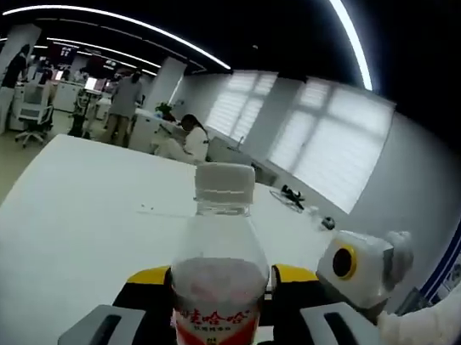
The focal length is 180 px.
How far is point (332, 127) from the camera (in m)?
2.31
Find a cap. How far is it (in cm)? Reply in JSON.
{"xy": [223, 183], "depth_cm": 9.2}
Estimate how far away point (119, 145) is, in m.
2.74
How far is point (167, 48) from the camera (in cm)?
412.0
